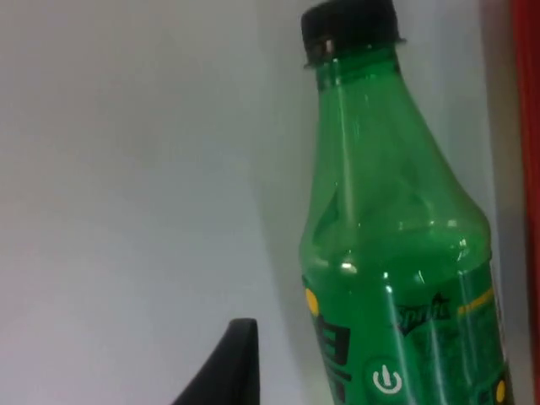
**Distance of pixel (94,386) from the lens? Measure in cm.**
18.4

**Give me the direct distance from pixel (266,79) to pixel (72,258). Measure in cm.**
9.0

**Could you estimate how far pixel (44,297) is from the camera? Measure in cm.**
17.8

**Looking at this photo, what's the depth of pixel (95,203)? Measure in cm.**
17.6

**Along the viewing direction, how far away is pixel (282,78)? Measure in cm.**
17.9

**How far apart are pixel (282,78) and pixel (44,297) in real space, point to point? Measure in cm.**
11.1

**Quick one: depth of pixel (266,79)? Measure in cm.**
17.8

